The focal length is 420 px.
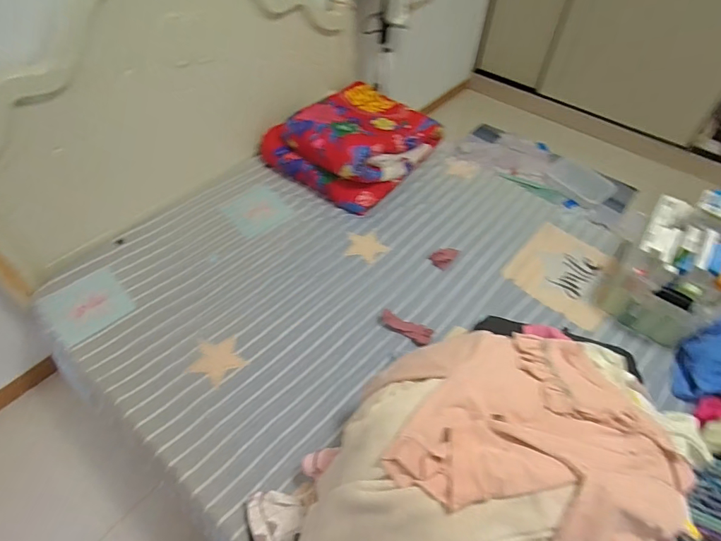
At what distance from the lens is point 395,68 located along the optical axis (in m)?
2.550

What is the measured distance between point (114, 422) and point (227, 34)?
4.236 feet

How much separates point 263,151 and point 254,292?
0.667m

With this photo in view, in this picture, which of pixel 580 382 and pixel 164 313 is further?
pixel 164 313

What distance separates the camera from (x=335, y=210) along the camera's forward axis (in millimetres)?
1575

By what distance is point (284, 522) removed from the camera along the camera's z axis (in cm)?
87.9

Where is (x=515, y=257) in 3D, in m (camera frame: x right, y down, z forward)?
(0.531, -0.045, 1.437)

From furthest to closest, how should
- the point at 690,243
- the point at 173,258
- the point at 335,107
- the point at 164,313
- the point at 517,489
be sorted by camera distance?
the point at 335,107
the point at 173,258
the point at 164,313
the point at 690,243
the point at 517,489

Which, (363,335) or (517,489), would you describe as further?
(363,335)

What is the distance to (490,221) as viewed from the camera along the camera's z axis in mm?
1552

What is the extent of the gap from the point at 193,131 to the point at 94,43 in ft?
1.308

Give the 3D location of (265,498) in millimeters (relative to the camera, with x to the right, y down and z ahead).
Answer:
(-209, 504, 927)

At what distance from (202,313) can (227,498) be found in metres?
0.541

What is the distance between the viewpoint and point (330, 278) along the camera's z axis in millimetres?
1366

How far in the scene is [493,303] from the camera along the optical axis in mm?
1325

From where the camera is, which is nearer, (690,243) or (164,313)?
(690,243)

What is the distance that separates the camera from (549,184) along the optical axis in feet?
7.640

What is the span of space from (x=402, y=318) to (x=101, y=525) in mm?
1106

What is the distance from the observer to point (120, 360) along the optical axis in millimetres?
1165

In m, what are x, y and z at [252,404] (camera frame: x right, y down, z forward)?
(-0.282, 0.349, 1.094)

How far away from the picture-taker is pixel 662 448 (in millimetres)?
627

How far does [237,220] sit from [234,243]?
10.6 centimetres

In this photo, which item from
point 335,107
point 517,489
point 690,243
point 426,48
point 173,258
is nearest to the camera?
point 517,489
